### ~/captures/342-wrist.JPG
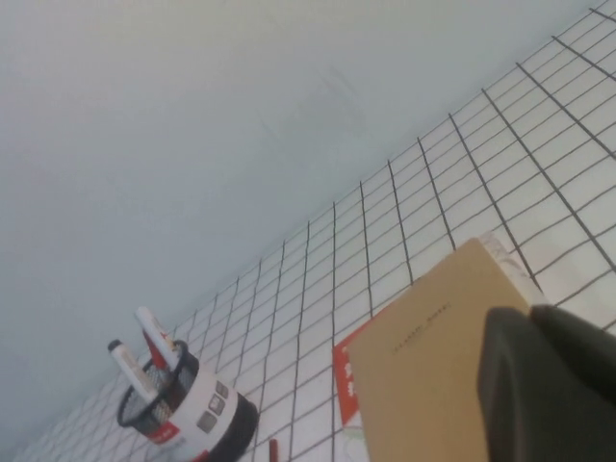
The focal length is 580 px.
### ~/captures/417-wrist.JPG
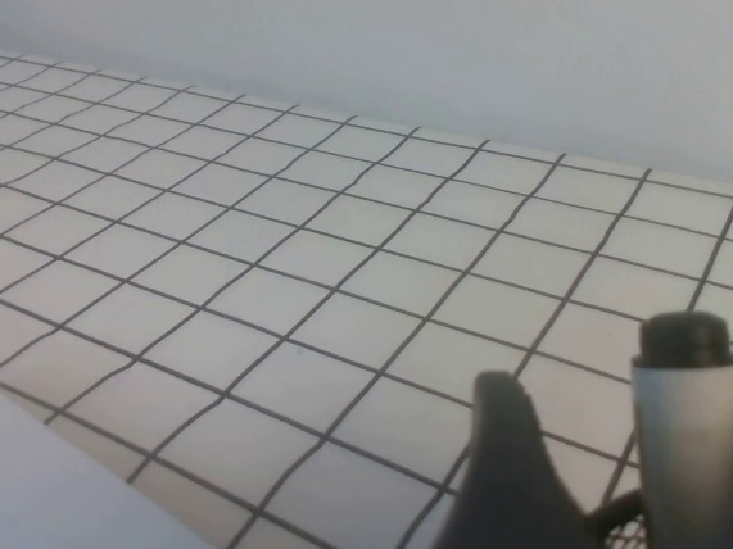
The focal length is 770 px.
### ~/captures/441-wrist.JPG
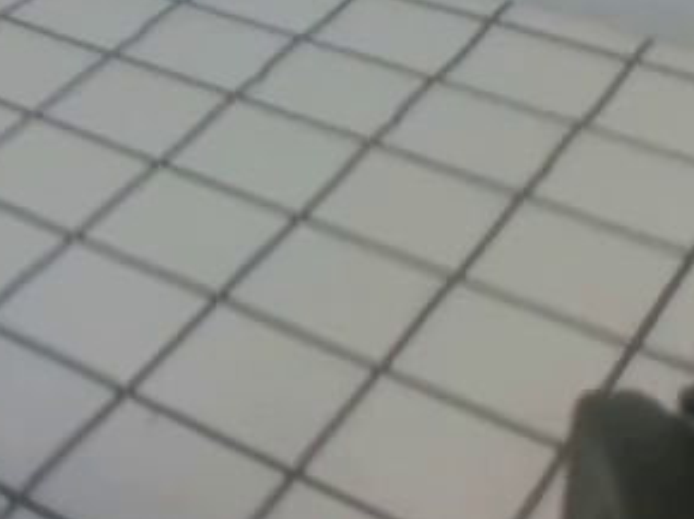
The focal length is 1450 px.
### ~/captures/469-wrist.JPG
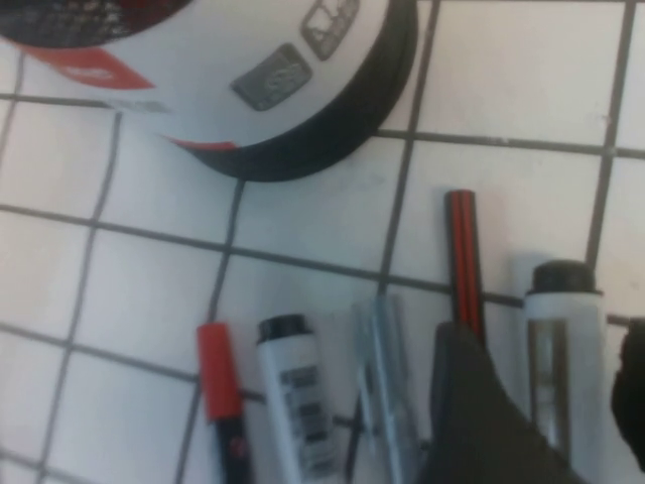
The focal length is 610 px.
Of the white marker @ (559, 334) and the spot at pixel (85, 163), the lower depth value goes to the white marker @ (559, 334).
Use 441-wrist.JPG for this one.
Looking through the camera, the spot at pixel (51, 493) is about 12.7 in away.
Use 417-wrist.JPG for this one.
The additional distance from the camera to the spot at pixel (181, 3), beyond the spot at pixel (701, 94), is 5.8 in.
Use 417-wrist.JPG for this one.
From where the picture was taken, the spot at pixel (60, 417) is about 12.2 in away.
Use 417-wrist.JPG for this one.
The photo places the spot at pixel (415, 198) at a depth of 17.6 in.
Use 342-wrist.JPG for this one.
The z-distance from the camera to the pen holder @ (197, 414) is 20.5 in.
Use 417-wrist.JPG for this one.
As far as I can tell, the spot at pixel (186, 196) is 18.5 in from the camera.
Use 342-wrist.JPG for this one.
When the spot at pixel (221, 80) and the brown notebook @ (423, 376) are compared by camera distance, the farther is the spot at pixel (221, 80).
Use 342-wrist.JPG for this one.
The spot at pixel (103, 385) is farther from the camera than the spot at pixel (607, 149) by 21.4 in.
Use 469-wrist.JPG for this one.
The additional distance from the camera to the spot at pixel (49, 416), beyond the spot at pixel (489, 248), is 1.7 in.
